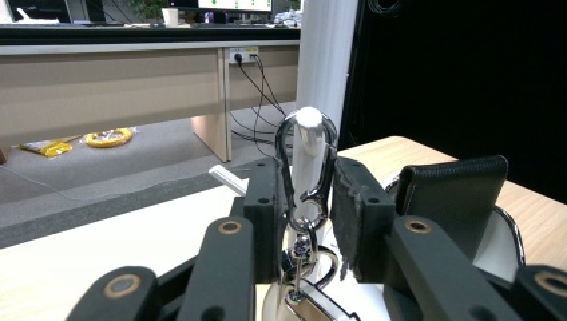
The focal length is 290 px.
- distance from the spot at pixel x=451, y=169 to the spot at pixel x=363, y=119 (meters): 1.25
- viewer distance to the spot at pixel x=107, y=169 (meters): 1.90
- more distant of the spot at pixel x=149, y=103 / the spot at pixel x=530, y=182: spot at pixel x=149, y=103
